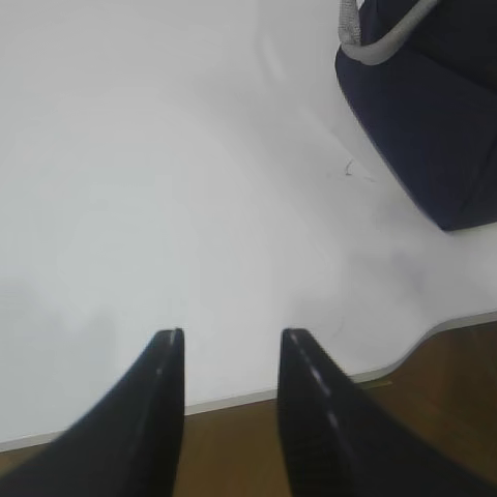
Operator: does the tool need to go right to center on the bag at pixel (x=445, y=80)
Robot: yes
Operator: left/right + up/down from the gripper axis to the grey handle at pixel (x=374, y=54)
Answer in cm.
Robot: Shift 10.1 centimeters to the right and 6.3 centimeters up.
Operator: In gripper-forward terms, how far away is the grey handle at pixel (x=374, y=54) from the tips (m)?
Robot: Estimated 0.275 meters.
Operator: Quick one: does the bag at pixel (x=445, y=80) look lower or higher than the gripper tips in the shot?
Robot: In the shot, the bag at pixel (x=445, y=80) appears higher than the gripper tips.
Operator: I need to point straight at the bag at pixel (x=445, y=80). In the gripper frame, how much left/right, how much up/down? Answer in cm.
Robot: To center the bag at pixel (x=445, y=80) on the tool axis, the gripper moves 13.8 centimeters to the right and 4.8 centimeters up.
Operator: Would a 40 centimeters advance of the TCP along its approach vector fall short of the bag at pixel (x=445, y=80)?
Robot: no
